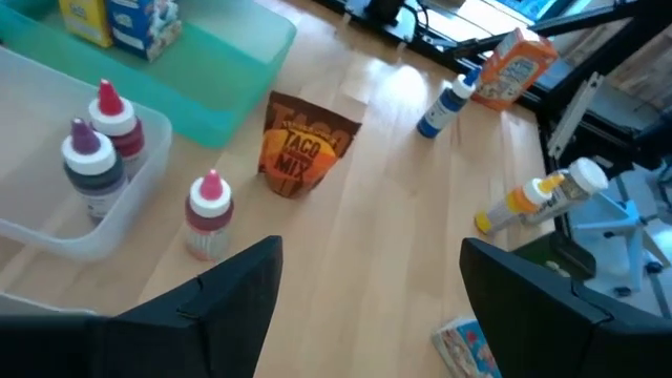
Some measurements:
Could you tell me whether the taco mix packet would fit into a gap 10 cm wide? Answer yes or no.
Yes.
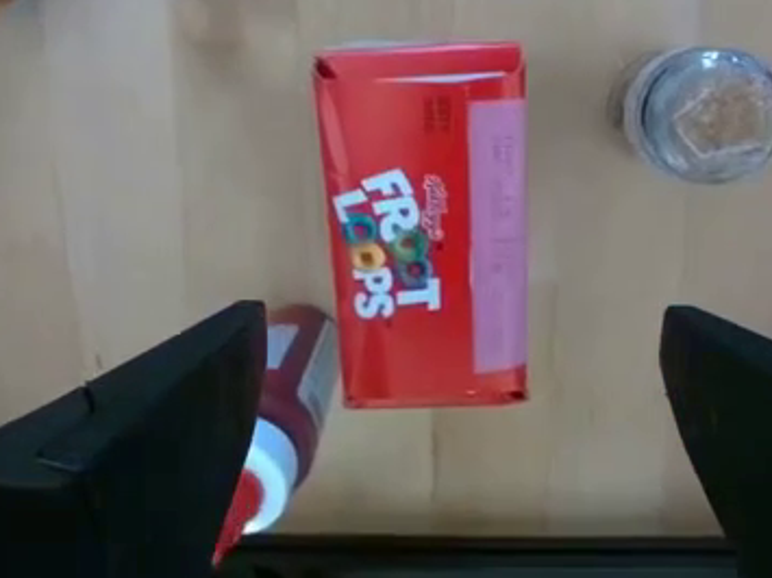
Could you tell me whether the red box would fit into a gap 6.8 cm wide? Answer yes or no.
Yes.
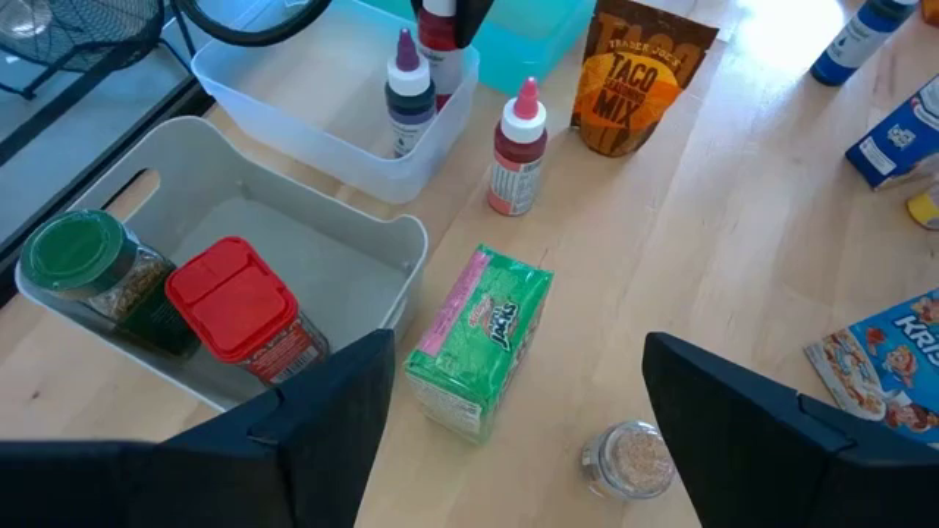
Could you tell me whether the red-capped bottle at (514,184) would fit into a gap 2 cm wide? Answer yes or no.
No.
